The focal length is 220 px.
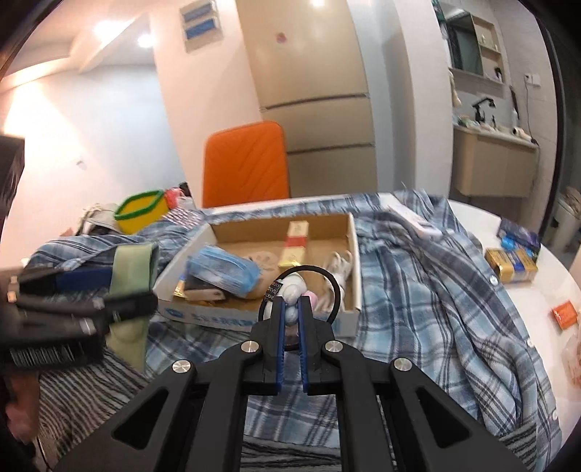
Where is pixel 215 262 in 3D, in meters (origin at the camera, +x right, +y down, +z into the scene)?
(-0.081, 0.019, 0.234)

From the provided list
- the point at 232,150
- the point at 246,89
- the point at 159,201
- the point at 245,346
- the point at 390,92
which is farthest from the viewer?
the point at 246,89

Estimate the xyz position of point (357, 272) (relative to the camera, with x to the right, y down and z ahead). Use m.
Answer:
(0.065, 0.026, 0.208)

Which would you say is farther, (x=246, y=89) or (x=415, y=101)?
(x=246, y=89)

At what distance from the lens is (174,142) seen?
1543 millimetres

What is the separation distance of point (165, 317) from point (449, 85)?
1.416 m

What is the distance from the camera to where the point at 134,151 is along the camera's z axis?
227.3 cm

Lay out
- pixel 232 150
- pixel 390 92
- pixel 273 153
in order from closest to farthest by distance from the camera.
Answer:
pixel 273 153 → pixel 232 150 → pixel 390 92

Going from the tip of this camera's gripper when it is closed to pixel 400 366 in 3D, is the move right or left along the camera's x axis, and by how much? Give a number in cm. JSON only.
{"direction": "right", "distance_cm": 3.6}

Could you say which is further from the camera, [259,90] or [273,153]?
[259,90]

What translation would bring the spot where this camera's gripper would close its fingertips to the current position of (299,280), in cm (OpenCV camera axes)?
(0.5, -1.3, 1.6)

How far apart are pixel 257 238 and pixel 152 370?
257 millimetres

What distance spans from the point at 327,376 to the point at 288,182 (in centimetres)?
59.9

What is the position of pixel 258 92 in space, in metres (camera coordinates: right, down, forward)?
(-0.148, -0.715, 0.862)

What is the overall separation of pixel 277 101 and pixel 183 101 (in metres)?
1.005

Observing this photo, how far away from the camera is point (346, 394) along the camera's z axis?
0.052 m

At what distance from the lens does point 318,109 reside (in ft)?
2.892

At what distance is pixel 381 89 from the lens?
3.746 ft

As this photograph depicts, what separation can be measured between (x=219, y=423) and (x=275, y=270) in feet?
0.754

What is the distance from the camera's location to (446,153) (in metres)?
0.921

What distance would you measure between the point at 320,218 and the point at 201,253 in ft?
0.582

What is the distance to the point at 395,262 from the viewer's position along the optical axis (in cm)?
25.3

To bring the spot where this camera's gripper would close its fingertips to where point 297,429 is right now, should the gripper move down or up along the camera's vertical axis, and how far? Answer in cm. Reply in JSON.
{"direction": "down", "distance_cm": 10.9}

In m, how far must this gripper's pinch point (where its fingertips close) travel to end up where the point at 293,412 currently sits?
0.101

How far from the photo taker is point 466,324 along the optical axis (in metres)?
0.155

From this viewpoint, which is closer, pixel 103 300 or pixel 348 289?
pixel 103 300

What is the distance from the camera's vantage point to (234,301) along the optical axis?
0.259 metres
